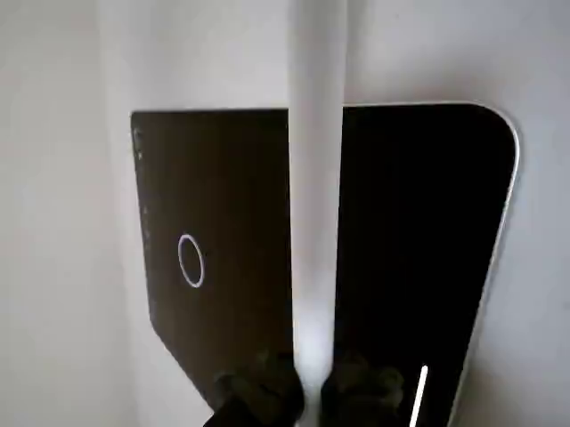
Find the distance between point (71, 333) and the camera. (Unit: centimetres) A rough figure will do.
37
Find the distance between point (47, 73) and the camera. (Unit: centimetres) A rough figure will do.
30
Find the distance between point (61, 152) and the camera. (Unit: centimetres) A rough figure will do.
32
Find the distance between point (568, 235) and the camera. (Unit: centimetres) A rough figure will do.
7
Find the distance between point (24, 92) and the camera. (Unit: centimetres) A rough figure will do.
29
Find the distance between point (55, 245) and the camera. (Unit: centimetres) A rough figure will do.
34
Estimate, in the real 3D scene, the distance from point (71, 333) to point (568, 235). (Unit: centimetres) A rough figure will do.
44
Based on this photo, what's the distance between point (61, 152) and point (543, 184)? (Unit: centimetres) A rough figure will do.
38
